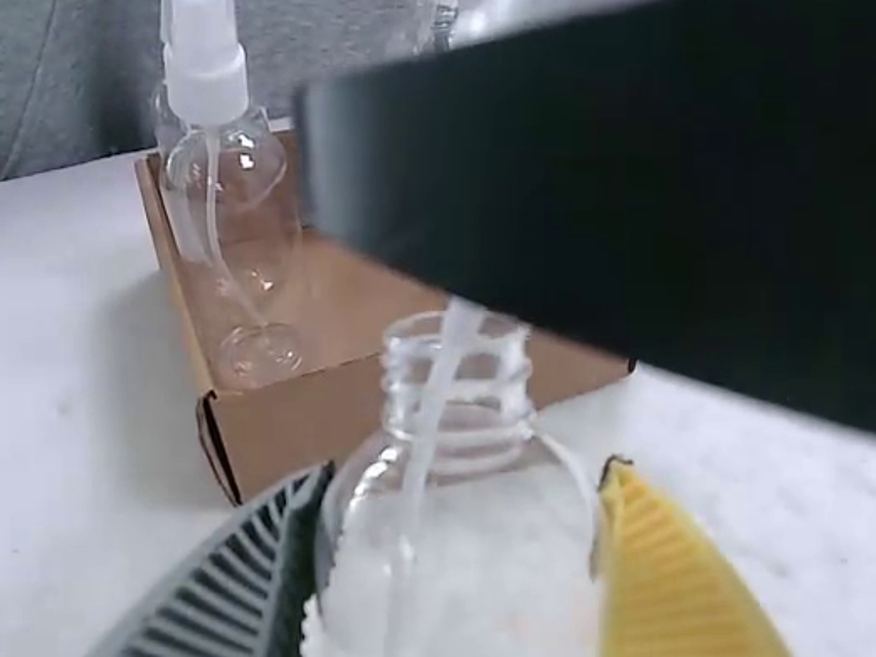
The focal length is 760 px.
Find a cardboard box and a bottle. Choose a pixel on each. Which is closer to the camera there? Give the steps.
Cardboard box: at (263, 434), depth ~ 24.0 cm
Bottle: at (232, 215), depth ~ 26.5 cm
Comparison: 24.0 < 26.5
Closer to the camera: cardboard box
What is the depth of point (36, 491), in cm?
27.0
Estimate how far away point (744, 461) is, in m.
0.258
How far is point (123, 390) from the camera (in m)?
0.306
